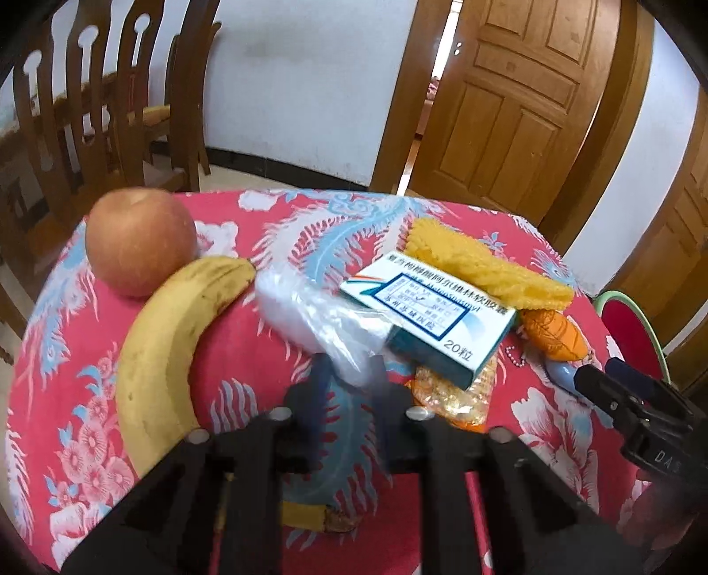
the orange snack wrapper near (452, 394) depth:
12 cm
measured distance the red flowered tablecloth near (230, 354) to the apple near (137, 239):
8 cm
more remote of the banana near (168, 336) and the red flowered tablecloth near (230, 354):
the red flowered tablecloth
less depth (the spot at pixel (483, 96) vs the spot at pixel (390, 501)):
the spot at pixel (390, 501)
the apple near (137, 239) range from camera:
11 cm
camera depth of the spot at pixel (202, 150):
120 cm
